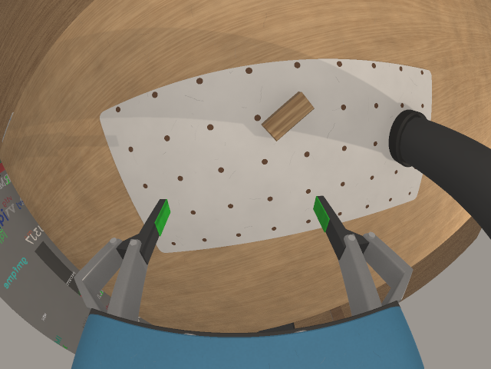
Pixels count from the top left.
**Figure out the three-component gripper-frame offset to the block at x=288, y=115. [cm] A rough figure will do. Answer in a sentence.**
That's 5 centimetres to the right, 5 centimetres up and 10 centimetres forward.

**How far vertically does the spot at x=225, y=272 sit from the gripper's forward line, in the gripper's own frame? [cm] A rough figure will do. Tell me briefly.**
23 centimetres down.

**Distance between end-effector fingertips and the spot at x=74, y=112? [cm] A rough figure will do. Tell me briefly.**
Close to 27 centimetres.

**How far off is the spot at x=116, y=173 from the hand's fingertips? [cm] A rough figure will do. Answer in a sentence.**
The gap is 21 centimetres.

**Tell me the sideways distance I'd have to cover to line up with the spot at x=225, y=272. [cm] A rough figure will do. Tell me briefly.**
Just about 3 centimetres to the left.

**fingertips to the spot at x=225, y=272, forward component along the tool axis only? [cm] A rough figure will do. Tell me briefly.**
10 centimetres more.

